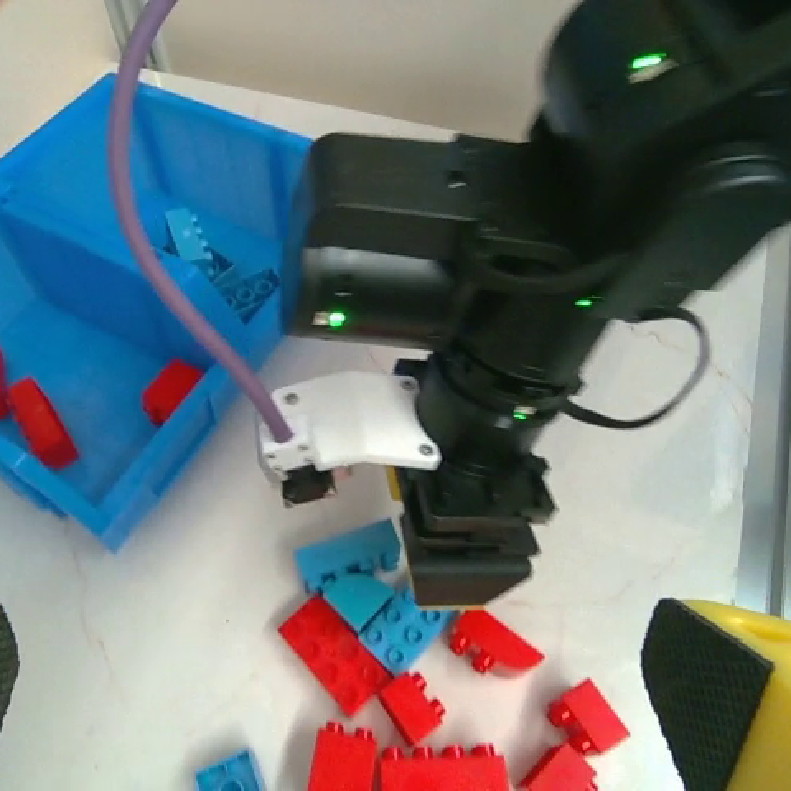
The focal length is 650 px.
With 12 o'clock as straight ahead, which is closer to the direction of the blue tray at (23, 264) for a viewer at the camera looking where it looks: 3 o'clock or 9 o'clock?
9 o'clock
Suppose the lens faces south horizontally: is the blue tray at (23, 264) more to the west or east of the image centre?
east
